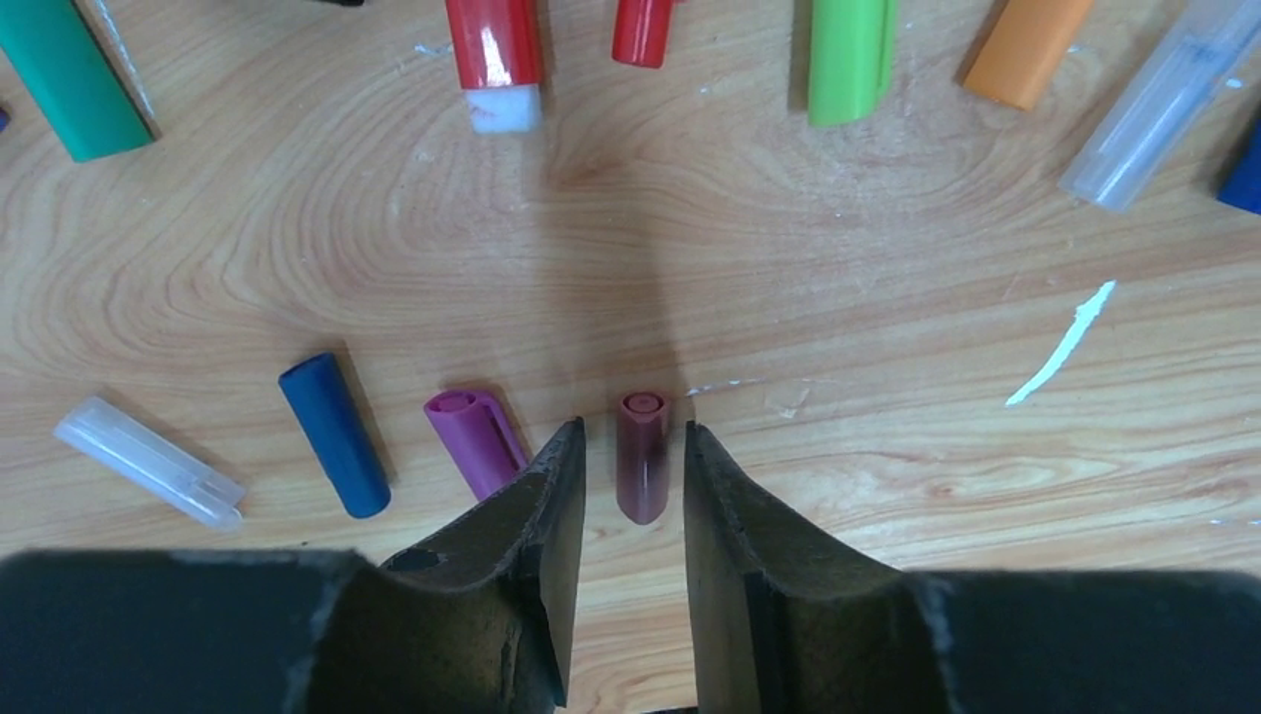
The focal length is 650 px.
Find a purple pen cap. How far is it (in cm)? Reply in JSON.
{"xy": [466, 415], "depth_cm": 14.0}
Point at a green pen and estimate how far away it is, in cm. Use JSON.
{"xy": [864, 55], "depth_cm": 10.4}
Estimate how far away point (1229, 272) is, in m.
0.13
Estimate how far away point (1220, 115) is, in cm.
11.8
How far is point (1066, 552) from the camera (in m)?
0.17
